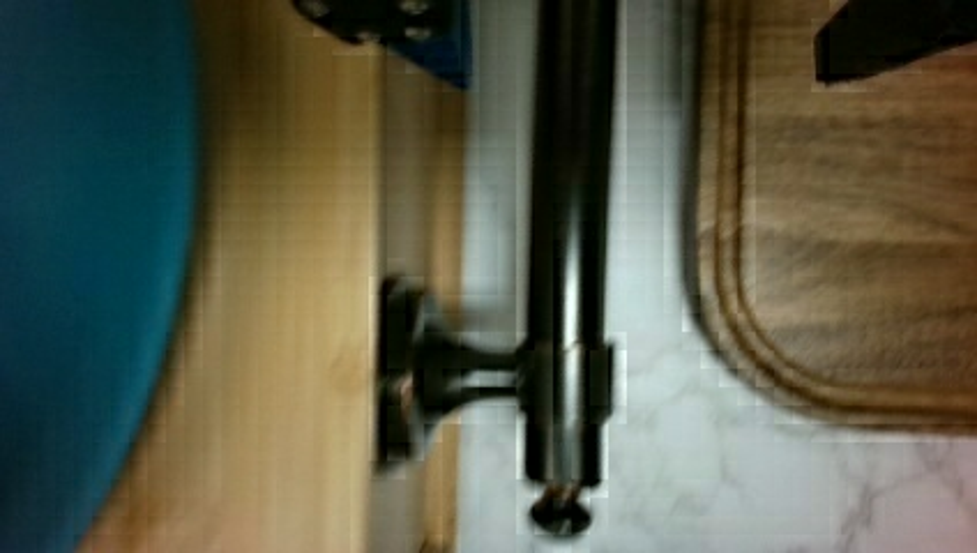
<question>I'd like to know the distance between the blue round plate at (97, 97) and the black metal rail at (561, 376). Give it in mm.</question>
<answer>Taking depth into account, the blue round plate at (97, 97) and the black metal rail at (561, 376) are 120 millimeters apart.</answer>
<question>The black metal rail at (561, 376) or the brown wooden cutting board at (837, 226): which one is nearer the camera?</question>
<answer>Looking at the black metal rail at (561, 376) and the brown wooden cutting board at (837, 226), the camera sits closer to the black metal rail.</answer>
